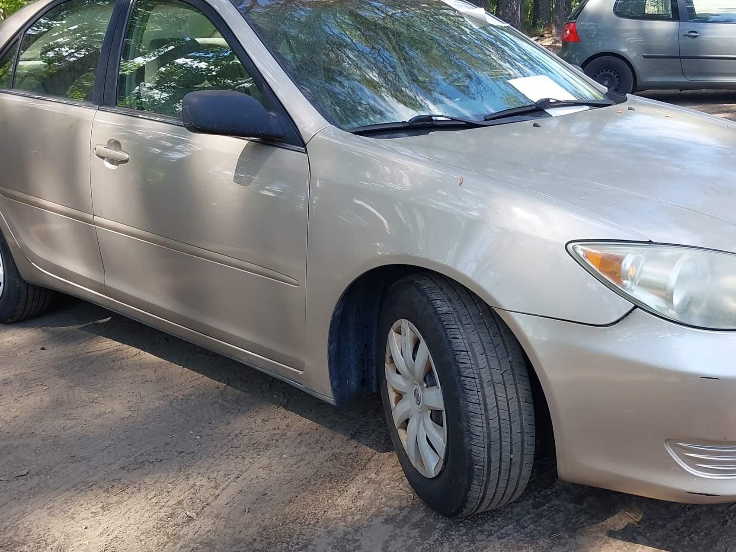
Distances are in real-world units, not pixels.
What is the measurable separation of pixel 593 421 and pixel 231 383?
1.98 m

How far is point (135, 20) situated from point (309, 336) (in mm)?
1684

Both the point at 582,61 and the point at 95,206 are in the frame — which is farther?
the point at 582,61

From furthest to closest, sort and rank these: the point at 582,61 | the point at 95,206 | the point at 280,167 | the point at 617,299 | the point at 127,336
the point at 582,61 > the point at 127,336 > the point at 95,206 > the point at 280,167 > the point at 617,299

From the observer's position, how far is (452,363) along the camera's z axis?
2.63m

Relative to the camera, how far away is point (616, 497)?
9.62 ft

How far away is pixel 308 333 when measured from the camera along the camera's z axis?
10.3 feet

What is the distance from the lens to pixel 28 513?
3.12 m

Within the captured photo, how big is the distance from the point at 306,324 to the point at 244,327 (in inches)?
14.4

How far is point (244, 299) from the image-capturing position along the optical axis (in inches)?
132

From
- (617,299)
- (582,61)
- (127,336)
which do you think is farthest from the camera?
(582,61)

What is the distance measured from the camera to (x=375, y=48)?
351cm

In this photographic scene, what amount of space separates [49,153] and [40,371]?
99cm

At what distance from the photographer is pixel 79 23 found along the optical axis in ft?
13.8

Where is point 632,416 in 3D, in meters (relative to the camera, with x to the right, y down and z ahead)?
(0.70, 0.37, 2.38)

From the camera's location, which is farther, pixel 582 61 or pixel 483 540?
pixel 582 61

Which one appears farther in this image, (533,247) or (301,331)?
(301,331)

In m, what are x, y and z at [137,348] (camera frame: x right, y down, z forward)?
(-1.10, 0.35, 4.49)

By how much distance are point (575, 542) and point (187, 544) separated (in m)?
1.19

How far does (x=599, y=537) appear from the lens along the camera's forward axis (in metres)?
2.73

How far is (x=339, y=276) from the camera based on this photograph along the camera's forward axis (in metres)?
2.95

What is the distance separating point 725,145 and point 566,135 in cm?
61

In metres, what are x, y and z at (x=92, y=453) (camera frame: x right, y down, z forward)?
(-1.02, 0.66, 3.50)
